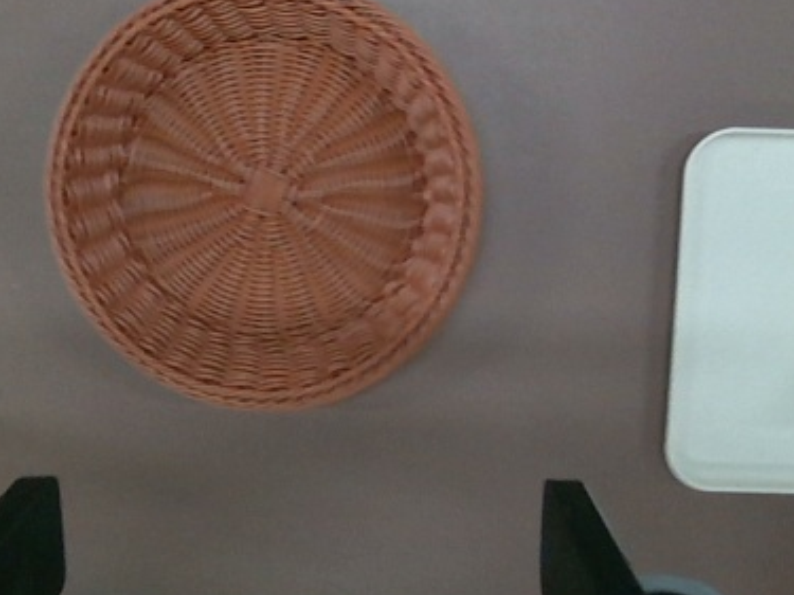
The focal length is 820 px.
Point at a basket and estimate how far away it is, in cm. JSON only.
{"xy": [267, 178], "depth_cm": 58.7}
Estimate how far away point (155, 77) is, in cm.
57.5
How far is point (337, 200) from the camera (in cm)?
58.6
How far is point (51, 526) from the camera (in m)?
0.143
